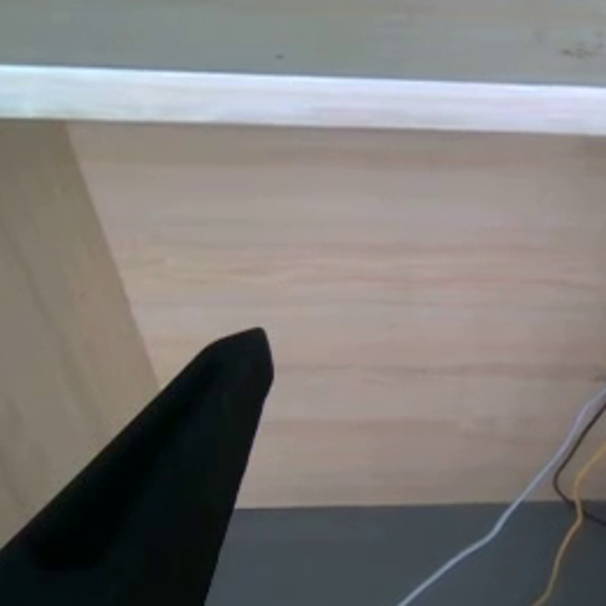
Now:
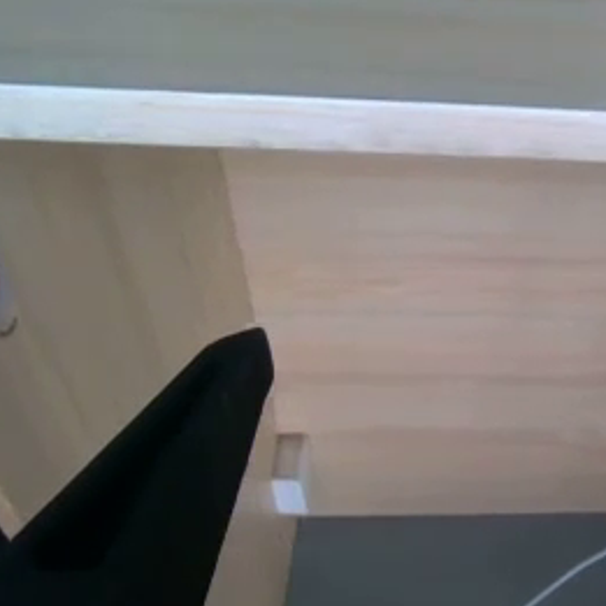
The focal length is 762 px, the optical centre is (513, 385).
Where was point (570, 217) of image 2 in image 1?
[430, 203]
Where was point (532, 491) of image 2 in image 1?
[438, 480]
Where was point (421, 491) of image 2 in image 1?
[326, 480]
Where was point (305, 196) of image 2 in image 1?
[160, 184]
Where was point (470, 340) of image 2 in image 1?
[349, 328]
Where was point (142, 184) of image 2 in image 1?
out of view
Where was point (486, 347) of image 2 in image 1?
[367, 335]
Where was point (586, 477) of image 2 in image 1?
[489, 466]
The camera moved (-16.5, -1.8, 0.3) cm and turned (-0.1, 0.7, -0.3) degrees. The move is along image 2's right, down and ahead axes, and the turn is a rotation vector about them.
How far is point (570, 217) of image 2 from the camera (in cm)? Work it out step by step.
Same point in image 1: (430, 203)
Lens distortion: small
Without the rotation = (430, 203) rotated by (0.1, -0.7, 0.3) degrees = (421, 201)
Disparity in x = 421 - 570 = -149 px
Pixels from centre = 421 - 513 = -92 px
Depth = (focal length * move right - pixels from centre * move ahead) / disparity = (762 * (-16.5) - (-92) * 0.3) / (-149) = (-12573 - (-27.6)) / (-149) = -12545.4 / (-149) = 84.2 cm
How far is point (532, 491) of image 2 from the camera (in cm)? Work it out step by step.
Same point in image 1: (438, 480)
Lens distortion: small
Without the rotation = (438, 480) rotated by (0.1, -0.7, 0.3) degrees = (428, 478)
Disparity in x = 428 - 532 = -104 px
Pixels from centre = 428 - 513 = -85 px
Depth = (focal length * move right - pixels from centre * move ahead) / disparity = (762 * (-16.5) - (-85) * 0.3) / (-104) = (-12573 - (-25.5)) / (-104) = -12547.5 / (-104) = 120.6 cm
